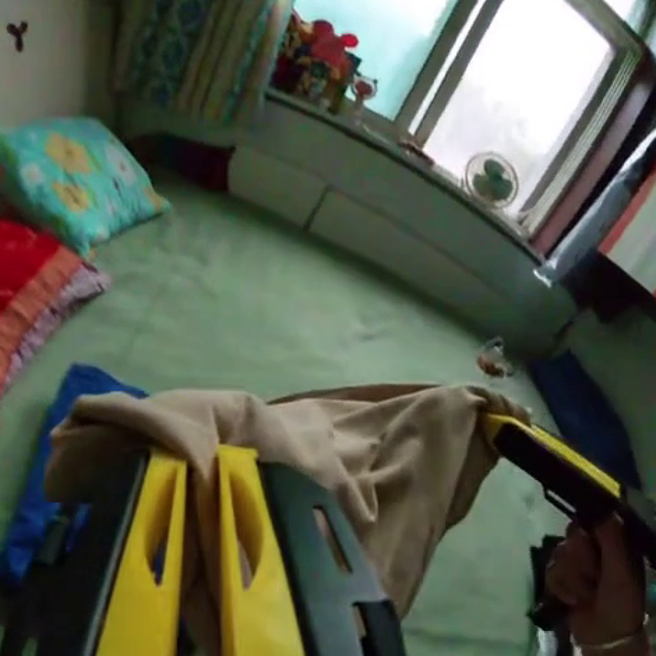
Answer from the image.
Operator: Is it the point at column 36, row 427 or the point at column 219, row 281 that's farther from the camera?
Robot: point at column 219, row 281
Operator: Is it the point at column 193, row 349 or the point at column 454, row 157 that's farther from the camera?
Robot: point at column 454, row 157
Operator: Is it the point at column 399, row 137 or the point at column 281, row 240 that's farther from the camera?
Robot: point at column 399, row 137
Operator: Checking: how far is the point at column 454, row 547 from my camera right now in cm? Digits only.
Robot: 74.5
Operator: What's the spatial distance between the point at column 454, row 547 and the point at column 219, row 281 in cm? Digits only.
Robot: 89.3
